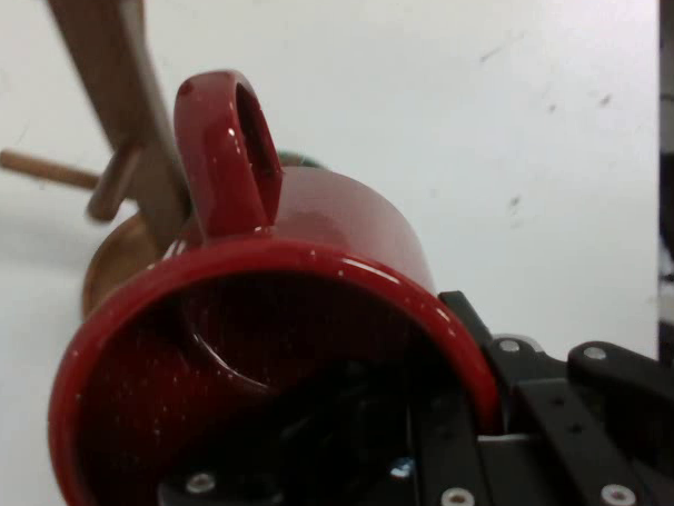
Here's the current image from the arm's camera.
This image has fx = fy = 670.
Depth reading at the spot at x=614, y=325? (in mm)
462 millimeters

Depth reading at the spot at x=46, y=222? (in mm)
460 millimeters

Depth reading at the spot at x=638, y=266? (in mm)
485 millimeters

